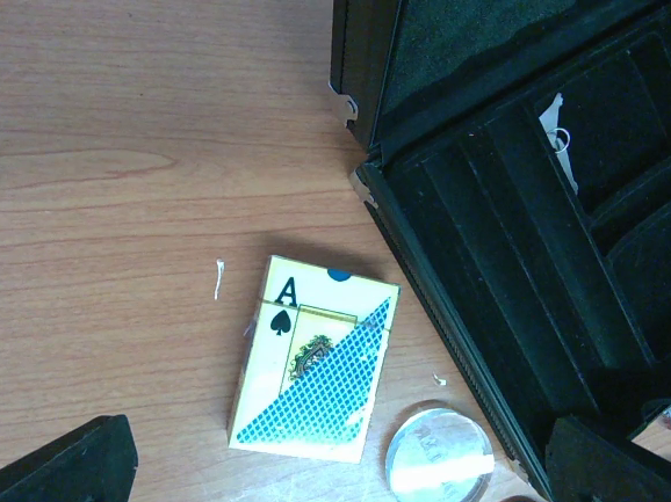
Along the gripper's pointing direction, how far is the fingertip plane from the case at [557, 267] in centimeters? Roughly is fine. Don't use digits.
sixteen centimetres
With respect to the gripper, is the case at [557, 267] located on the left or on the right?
right
